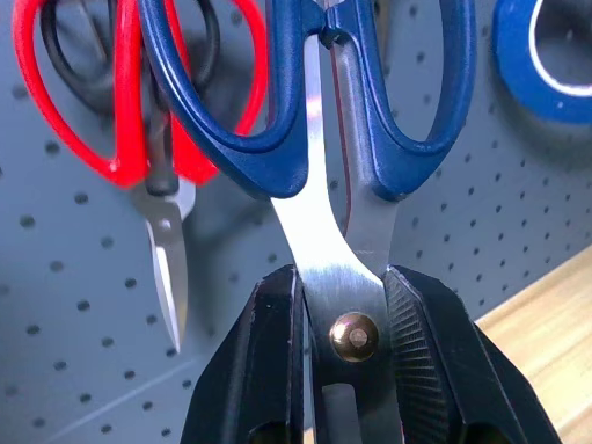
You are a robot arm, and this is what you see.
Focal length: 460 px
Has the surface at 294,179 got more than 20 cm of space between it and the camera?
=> No.
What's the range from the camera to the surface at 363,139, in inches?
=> Approximately 3.9 in.
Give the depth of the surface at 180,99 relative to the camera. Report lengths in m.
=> Approximately 0.085 m.
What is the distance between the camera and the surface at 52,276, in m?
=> Approximately 0.213 m.
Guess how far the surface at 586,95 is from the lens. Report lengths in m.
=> Approximately 0.288 m.
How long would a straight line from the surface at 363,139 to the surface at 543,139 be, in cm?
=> Approximately 28.2 cm.
